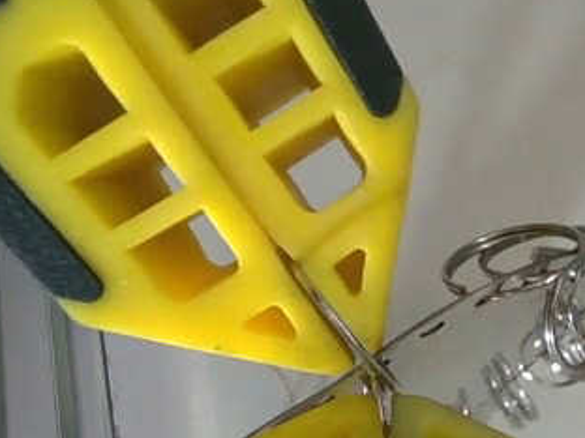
Question: what is distance between the surface at (265, 27) and the surface at (171, 380)
(Unit: cm)
Answer: 22.1cm

Question: I want to know how far the surface at (529, 246) is from the surface at (27, 422). (Unit: cm)
Answer: 20.0cm

Question: Depth reading at the surface at (529, 246), in cm?
Answer: 26.6cm

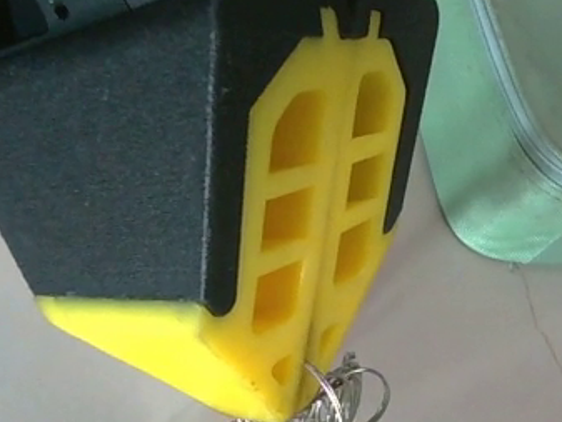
Question: what is distance between the surface at (159, 20) and the surface at (37, 229)
(Unit: cm)
Answer: 3.8cm

Question: I want to know how far the surface at (135, 274) is from the surface at (384, 79). (Unit: cm)
Answer: 4.5cm

Question: Depth reading at the surface at (37, 229), in cm?
Answer: 9.5cm

